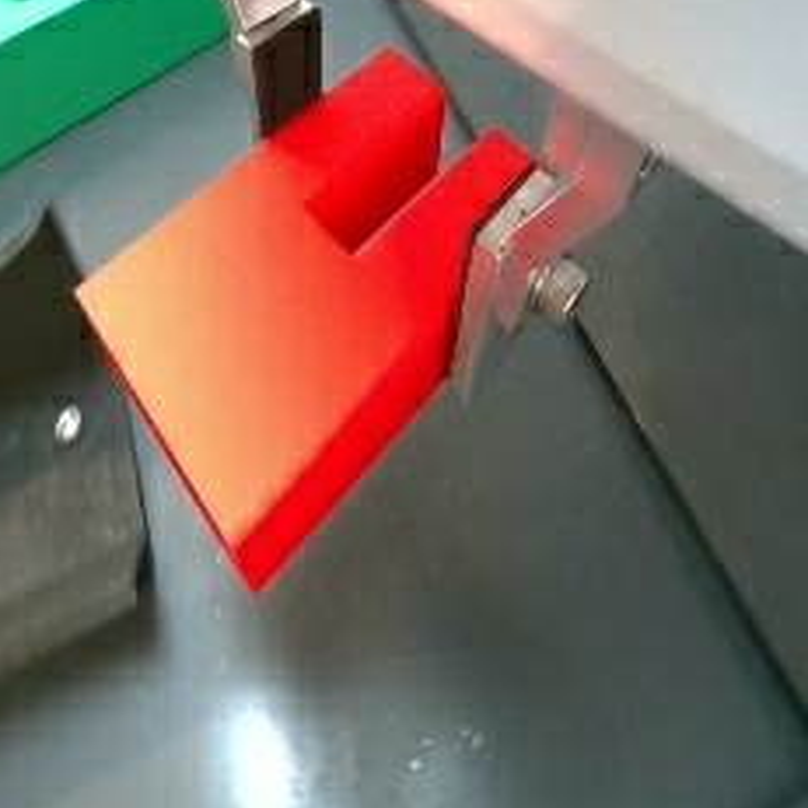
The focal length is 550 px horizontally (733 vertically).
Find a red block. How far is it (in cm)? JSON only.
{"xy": [285, 327], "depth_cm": 12.4}
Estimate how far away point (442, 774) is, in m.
0.185
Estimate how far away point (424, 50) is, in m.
0.345
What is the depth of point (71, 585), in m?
0.192
